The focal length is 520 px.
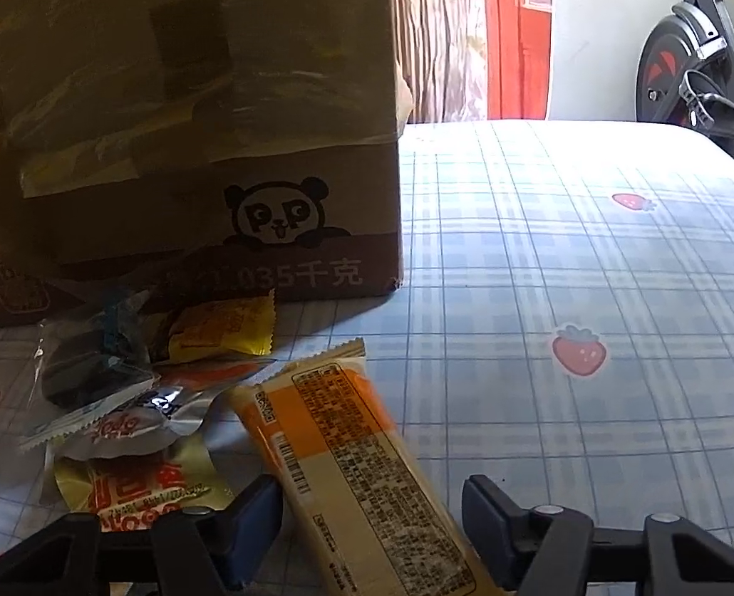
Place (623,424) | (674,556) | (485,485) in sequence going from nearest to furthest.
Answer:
(674,556), (485,485), (623,424)

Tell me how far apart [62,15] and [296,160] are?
4.61 inches

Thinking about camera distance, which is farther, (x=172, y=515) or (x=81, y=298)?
(x=81, y=298)

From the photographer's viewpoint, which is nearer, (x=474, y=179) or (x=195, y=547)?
(x=195, y=547)

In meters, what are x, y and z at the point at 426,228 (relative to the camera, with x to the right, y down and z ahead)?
(0.034, -0.040, 0.302)

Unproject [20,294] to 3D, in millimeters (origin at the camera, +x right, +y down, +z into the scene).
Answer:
(-193, -7, 252)

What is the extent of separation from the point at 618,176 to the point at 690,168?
0.262 feet

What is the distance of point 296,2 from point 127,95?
76 mm

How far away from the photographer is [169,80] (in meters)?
0.185

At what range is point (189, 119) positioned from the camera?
0.638 ft

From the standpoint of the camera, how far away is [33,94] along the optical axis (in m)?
0.183

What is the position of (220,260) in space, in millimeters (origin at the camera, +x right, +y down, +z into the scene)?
(-67, -18, 238)

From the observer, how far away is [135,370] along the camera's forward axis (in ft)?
0.658

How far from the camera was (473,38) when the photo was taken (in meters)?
0.600

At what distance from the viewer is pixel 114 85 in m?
0.184

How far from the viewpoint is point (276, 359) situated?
0.226 metres

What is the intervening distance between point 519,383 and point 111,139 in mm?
194

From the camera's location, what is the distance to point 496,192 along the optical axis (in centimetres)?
33.2

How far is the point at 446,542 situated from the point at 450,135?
369 millimetres

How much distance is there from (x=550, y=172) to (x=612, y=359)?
186 mm

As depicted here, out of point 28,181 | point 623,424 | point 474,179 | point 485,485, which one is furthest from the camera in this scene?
point 474,179

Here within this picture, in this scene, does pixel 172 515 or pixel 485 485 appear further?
pixel 485 485

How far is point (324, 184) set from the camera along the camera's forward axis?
0.216 m
